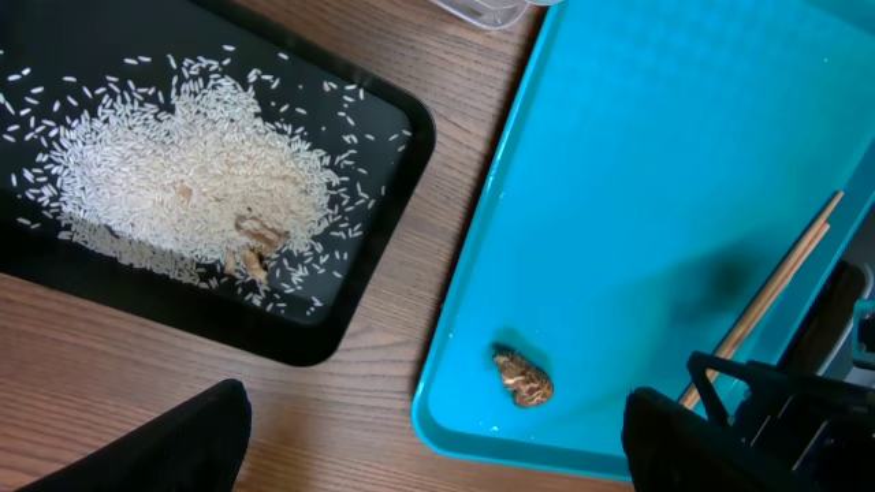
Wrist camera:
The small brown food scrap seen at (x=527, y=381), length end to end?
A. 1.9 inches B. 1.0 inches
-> A
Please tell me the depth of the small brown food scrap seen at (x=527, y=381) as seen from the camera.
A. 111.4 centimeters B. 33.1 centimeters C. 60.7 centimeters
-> B
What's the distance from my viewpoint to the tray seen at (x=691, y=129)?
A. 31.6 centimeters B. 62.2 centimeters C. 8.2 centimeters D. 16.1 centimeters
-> A
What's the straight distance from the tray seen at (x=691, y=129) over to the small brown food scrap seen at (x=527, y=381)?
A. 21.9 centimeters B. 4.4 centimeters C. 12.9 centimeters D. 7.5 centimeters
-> A
